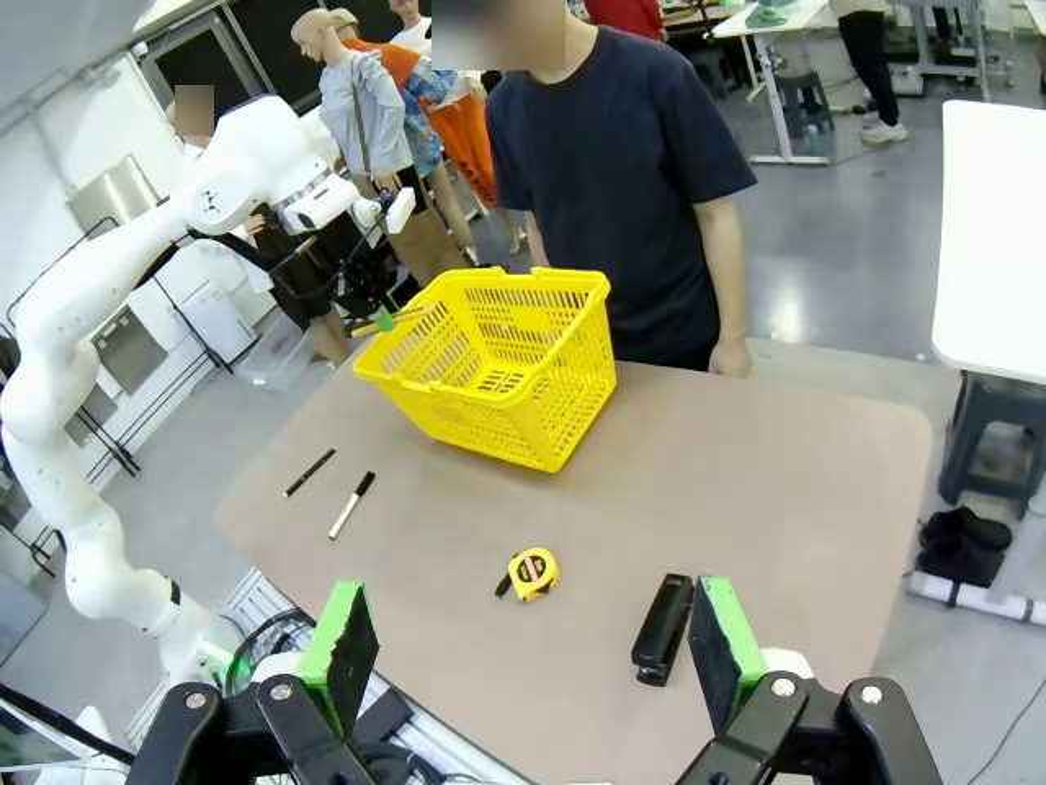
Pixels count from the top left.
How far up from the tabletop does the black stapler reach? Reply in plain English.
Its top is 40 mm up.
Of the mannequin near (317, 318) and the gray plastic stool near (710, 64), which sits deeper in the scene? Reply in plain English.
The gray plastic stool lies farther out.
